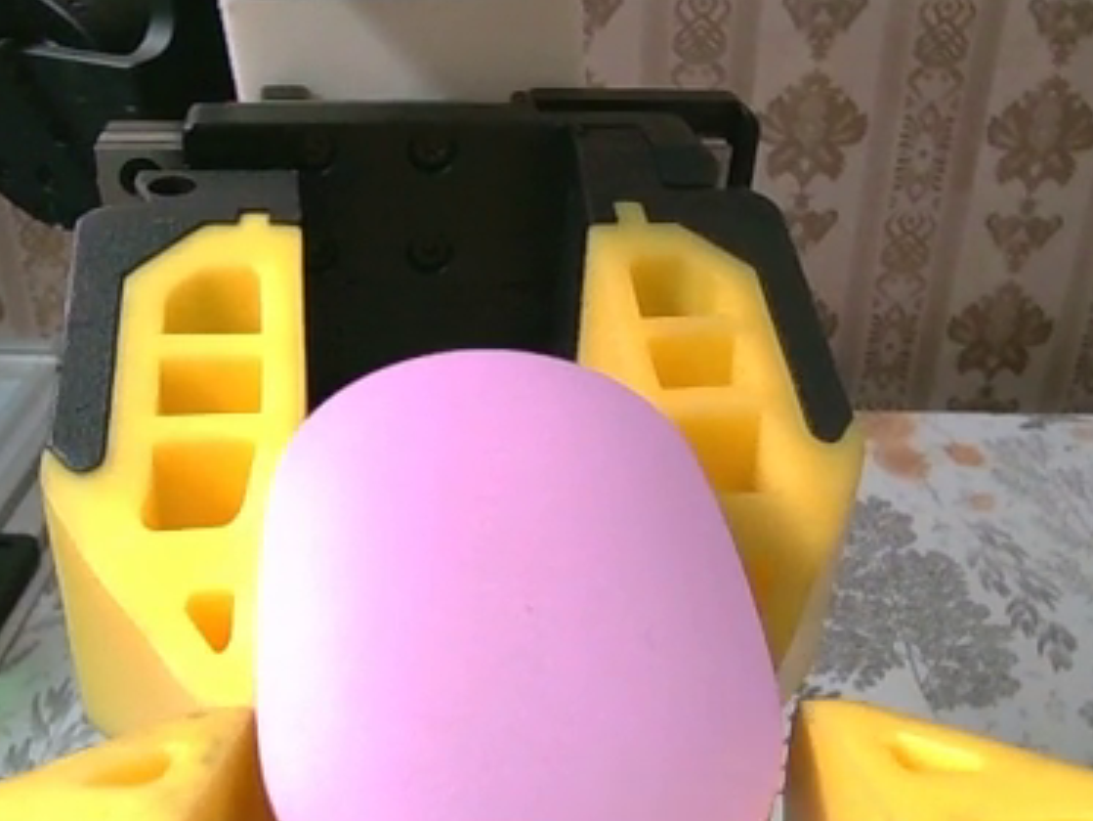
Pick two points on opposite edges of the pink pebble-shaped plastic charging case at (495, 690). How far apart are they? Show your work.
Actual span ≈ 3.8 cm
Edge pixels: (259, 690), (775, 690)
Span in pixels = 775 − 259 = 516 px
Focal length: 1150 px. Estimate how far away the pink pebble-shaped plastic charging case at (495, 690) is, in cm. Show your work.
Distance from the camera = focal length × actual span ÷ span in pixels = 1150 × 3.8 ÷ 516 = 8.5 cm
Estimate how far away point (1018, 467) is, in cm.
65.3
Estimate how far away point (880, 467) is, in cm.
65.7
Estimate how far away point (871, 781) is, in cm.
7.6
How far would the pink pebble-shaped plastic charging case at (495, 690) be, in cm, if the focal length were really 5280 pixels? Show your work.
Distance from the camera = focal length × actual span ÷ span in pixels = 5280 × 3.8 ÷ 516 = 38.9 cm
